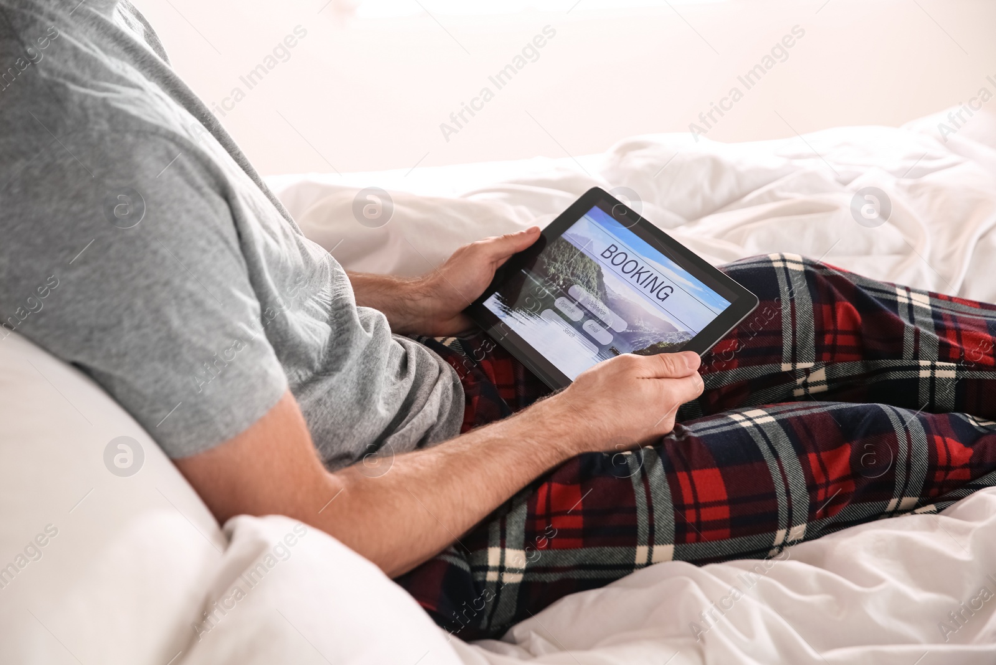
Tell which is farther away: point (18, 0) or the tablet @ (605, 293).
That's the tablet @ (605, 293).
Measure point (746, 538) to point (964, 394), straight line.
Estimated: 276 millimeters.
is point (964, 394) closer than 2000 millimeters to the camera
yes
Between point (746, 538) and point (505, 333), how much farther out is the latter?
My estimate is 147 millimeters.
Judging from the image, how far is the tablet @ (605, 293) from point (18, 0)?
It's about 557 millimeters.
